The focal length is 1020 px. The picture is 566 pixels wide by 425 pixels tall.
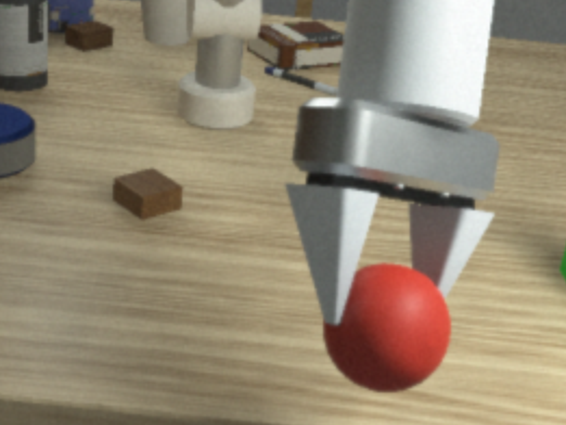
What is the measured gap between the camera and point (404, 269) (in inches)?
18.65

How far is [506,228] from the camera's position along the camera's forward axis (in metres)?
0.79

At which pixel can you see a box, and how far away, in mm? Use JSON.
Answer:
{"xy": [298, 46], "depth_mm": 1066}

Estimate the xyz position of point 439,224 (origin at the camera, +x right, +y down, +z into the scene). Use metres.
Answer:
(0.077, 0.006, 0.507)

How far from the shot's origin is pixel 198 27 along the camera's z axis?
0.87m

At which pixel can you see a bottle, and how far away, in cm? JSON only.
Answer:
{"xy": [16, 18], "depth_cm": 91.2}

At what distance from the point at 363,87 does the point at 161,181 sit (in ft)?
1.05

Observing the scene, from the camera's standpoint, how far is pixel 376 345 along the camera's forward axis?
0.46m

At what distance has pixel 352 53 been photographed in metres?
0.47

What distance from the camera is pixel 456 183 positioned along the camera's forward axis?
1.595 ft

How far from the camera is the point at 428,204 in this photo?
0.51 m

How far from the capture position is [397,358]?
0.46 metres

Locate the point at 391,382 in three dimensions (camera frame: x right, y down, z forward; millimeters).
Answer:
(49, 77, 464)
